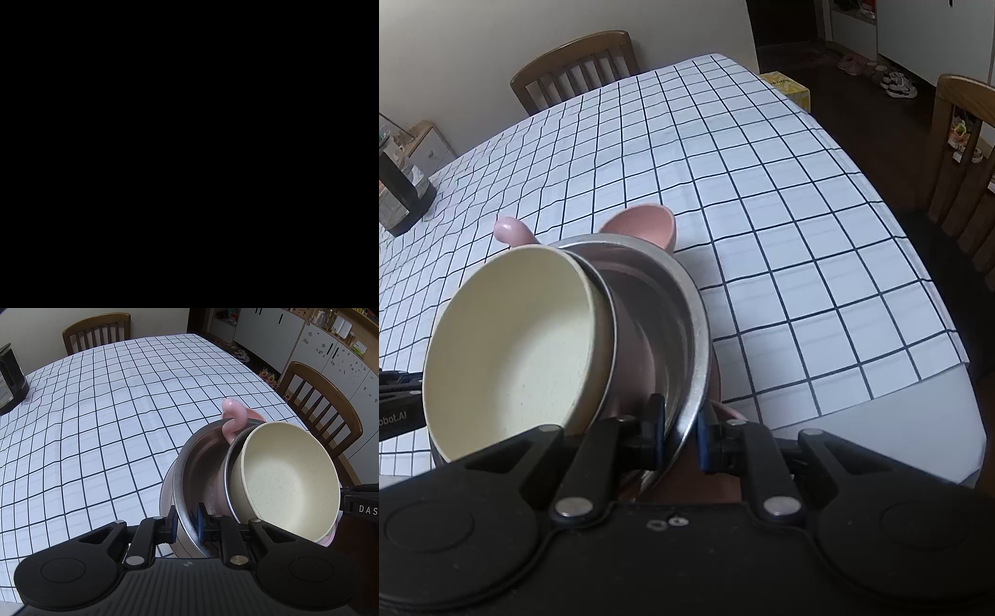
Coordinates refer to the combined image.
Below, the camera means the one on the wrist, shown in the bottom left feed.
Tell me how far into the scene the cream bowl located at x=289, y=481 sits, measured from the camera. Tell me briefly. Around 0.165 m.
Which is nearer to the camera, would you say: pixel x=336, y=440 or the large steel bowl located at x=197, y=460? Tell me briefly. The nearer one is the large steel bowl located at x=197, y=460.
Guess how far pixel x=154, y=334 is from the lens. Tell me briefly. Somewhere near 1.025 m.
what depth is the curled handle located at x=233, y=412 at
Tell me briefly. The curled handle located at x=233, y=412 sits about 0.157 m away.
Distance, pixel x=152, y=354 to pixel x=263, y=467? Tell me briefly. ~0.461 m
